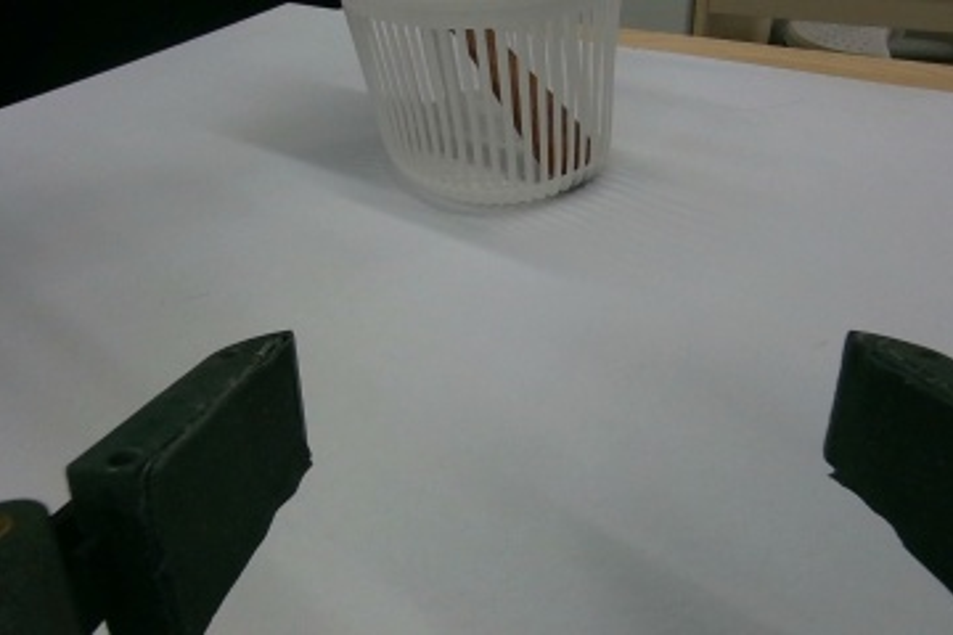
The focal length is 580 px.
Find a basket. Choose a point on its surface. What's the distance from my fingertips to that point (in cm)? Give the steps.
Where the fingertips would meet: at (557, 350), depth: about 11.2 cm
Basket: at (483, 130), depth: about 25.0 cm
Forward = object depth - fingertip depth = 25.0 - 11.2 = 13.8 cm
Right of the fingertips: about -2.1 cm
Down from the fingertips: about -8.7 cm
Total distance = sqrt(forward^2 + right^2 + down^2) = sqrt(13.8^2 + (-2.1)^2 + (-8.7)^2) = 16.4 cm
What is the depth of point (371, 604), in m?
0.146
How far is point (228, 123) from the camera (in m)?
0.385
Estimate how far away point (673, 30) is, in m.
1.385
